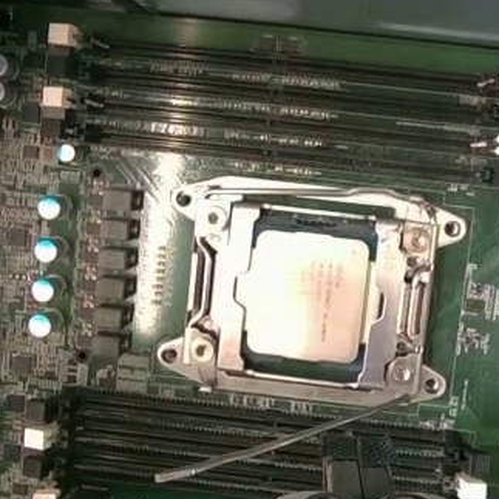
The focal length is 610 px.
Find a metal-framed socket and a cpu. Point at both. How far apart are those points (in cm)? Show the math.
Metal-framed socket: pixel (206, 315), depth ≈ 21.8 cm
Cpu: pixel (309, 291), depth ≈ 21.1 cm
Offset across the image ≈ 3.8 cm
Depth offset = 21.8 - 21.1 = 0.7 cm
Straight-line distance = √(offset across the image² + depth offset²) = √(3.8² + 0.7²) = 3.9 cm
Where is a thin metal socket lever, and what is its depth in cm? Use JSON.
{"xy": [277, 444], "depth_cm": 21.9}
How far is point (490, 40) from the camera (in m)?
0.207
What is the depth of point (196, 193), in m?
0.217
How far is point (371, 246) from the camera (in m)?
0.212
